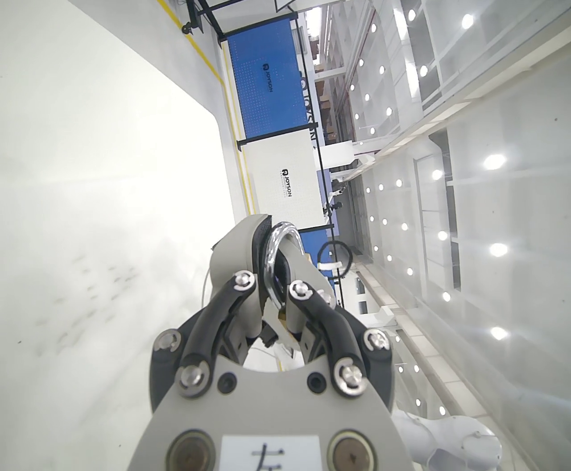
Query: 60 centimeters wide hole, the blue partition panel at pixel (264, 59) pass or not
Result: no
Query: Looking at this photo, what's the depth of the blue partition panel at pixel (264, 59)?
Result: 259.5 centimeters
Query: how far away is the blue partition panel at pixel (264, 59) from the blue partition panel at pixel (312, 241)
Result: 242.2 centimeters
